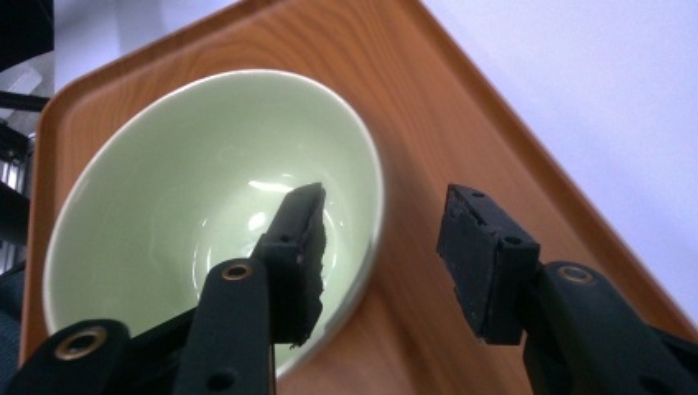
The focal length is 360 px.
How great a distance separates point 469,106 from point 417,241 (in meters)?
0.082

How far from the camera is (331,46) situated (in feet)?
0.776

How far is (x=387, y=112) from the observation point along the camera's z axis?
20.4cm

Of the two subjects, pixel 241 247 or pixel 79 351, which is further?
pixel 241 247

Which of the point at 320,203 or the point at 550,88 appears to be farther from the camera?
the point at 550,88

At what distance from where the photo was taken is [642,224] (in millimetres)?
154

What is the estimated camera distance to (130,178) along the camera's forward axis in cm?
14.9

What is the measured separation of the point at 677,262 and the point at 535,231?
2.13 inches

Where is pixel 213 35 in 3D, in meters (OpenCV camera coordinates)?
(-0.100, -0.120, 0.263)

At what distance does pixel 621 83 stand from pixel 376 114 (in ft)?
0.422

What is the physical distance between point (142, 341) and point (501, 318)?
7.0cm

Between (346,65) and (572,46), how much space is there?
13.0 centimetres

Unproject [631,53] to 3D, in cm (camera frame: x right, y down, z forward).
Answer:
(15.2, -7.7, 19.1)

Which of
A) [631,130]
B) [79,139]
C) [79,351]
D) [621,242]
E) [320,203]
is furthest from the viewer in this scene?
[79,139]

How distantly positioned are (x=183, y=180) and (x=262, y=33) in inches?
5.66

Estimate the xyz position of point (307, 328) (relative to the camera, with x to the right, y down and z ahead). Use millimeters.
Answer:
(-9, 28, 77)

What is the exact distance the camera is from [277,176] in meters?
0.172

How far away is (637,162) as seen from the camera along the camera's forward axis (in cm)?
16.6

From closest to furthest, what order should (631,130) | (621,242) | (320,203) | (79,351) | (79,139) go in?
(79,351) < (320,203) < (621,242) < (631,130) < (79,139)

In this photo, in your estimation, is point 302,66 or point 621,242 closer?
point 621,242

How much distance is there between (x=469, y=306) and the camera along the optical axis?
85 millimetres

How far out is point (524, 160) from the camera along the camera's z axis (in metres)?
0.172

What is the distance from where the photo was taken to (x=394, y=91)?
0.209 metres
